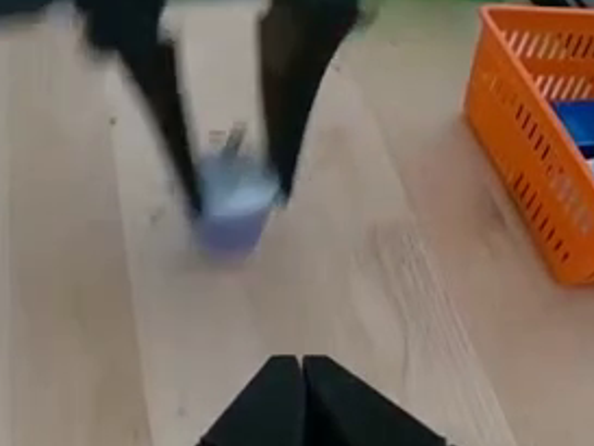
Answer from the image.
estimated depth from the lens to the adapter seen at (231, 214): 26.7 centimetres
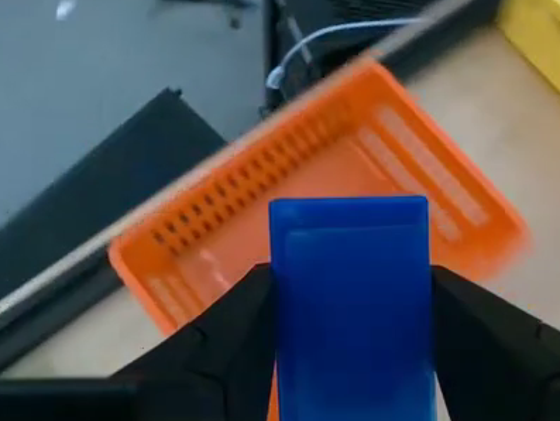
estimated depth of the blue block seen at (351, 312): 9.6 centimetres
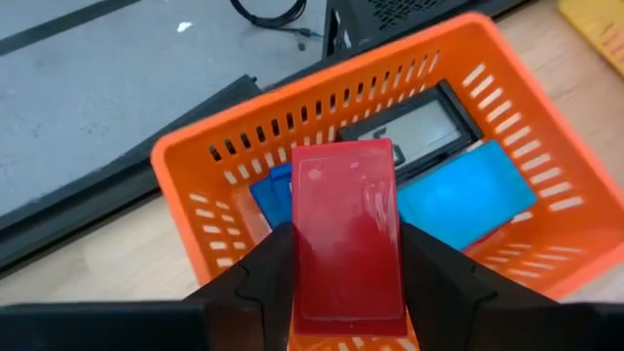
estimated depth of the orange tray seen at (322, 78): 12.4 centimetres
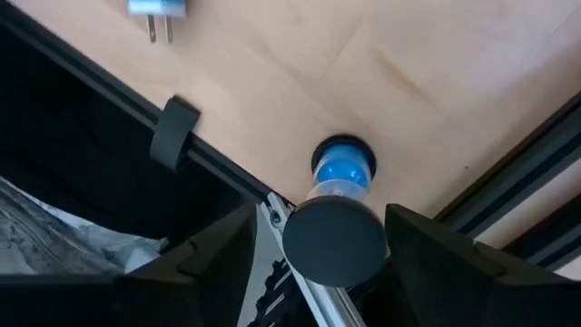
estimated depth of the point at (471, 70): 18.1 centimetres
